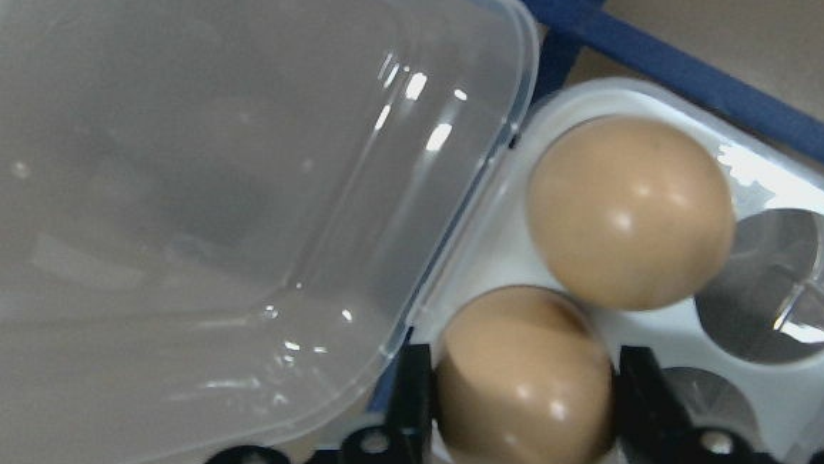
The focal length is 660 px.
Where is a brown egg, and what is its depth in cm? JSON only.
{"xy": [523, 370], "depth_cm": 13.3}
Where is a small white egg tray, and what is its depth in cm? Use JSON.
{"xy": [803, 399], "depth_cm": 16.0}
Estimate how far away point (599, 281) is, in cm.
12.9
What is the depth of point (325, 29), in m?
0.17
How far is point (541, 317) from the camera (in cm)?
14.1
